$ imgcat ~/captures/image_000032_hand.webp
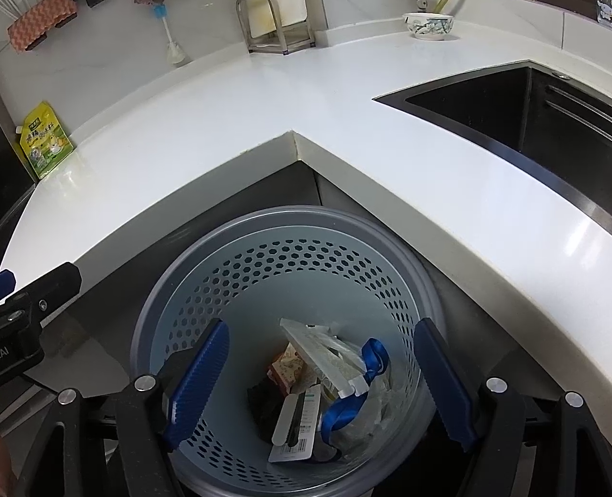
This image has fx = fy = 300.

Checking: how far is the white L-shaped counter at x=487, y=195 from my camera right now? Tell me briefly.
Roughly 0.160 m from the viewpoint.
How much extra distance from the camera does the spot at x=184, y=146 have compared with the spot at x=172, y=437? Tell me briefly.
Estimated 0.244 m.
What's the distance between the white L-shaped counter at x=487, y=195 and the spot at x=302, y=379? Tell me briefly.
approx 0.303 m
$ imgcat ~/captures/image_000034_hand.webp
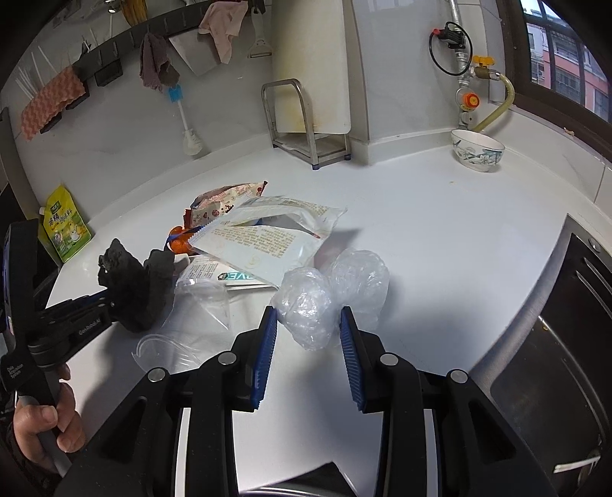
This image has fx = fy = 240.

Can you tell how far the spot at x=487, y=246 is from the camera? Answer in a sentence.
It's about 0.212 m away.
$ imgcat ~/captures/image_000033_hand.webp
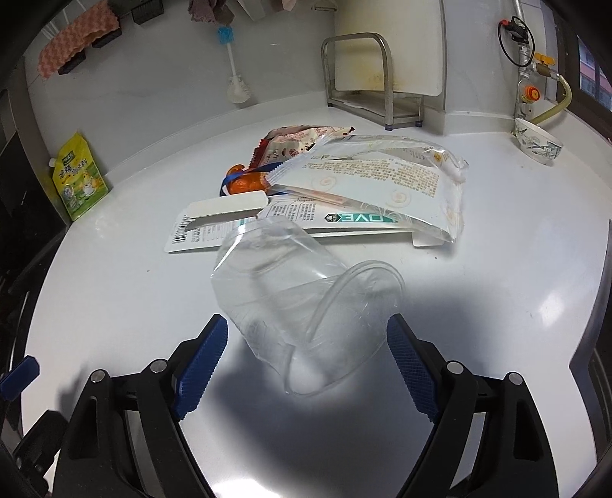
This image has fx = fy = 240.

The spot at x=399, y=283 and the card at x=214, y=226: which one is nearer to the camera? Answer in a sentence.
Pretty sure it's the spot at x=399, y=283.
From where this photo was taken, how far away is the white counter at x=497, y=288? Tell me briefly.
0.127 m, roughly.
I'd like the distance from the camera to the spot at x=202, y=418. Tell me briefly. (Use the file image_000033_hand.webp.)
Roughly 0.101 m.
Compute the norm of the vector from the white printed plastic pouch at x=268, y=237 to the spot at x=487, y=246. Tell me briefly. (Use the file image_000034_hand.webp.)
Looks like 0.240 m.
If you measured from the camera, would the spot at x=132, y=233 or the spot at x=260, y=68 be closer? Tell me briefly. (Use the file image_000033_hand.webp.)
The spot at x=132, y=233.
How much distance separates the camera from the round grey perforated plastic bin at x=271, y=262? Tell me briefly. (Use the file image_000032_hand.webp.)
Approximately 0.332 m.
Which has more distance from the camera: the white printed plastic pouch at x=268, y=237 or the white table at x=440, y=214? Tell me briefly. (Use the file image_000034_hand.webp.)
The white table, I'd say.
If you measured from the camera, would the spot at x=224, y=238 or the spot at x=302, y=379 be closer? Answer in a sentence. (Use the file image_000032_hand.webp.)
The closer one is the spot at x=224, y=238.
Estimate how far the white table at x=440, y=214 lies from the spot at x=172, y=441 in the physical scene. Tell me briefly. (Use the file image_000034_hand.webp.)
Around 0.323 m.
